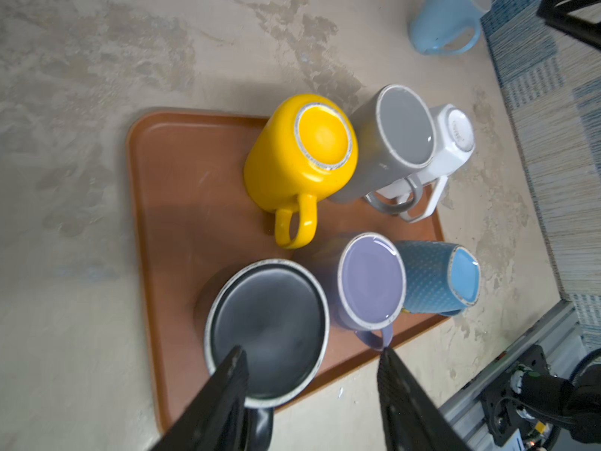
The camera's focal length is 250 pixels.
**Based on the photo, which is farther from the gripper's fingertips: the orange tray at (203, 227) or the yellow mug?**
the orange tray

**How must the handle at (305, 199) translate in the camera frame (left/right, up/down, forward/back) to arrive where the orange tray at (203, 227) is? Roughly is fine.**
left: 4 in / down: 1 in / forward: 1 in

